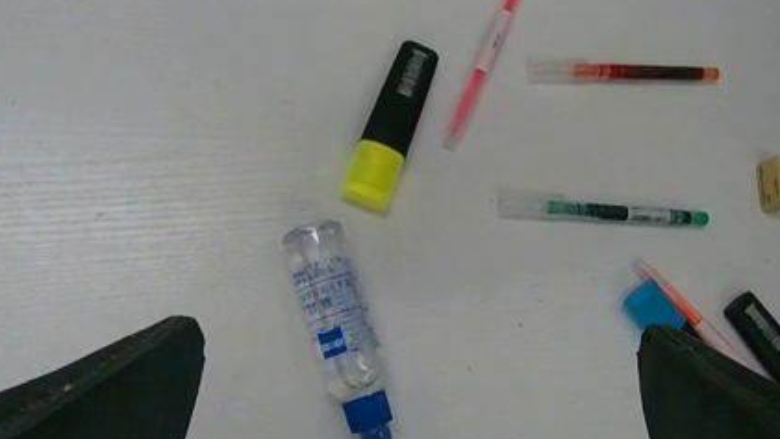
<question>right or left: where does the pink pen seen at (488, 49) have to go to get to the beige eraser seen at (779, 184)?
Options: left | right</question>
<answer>right</answer>
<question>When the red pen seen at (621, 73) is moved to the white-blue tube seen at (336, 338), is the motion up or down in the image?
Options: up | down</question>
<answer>down</answer>
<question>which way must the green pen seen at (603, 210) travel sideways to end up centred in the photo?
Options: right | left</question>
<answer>left</answer>
